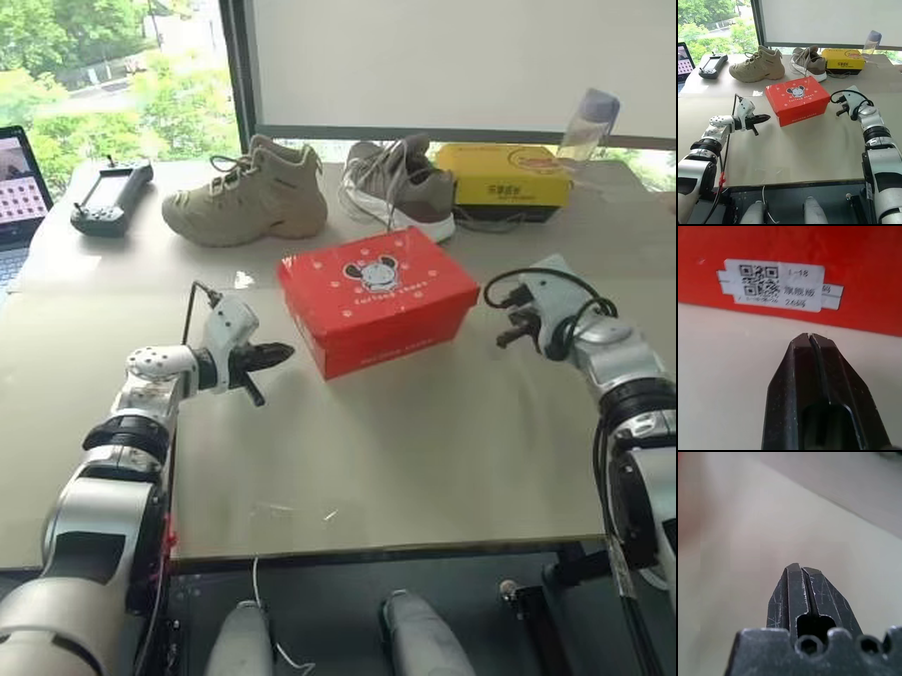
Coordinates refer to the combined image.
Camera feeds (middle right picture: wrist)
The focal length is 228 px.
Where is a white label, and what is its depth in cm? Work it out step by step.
Pixel: (780, 287)
Opposite edges: (718, 279), (842, 291)
Size in pixels = sqrt((842 - 718)**2 + (291 - 279)**2) = 125 px
Real size ~ 7.0 cm
Depth = focal length * real size / size in pixels = 228 * 7.0 / 125 = 12.8 cm
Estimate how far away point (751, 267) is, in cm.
11.9
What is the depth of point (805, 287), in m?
0.121
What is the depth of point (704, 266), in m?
0.127
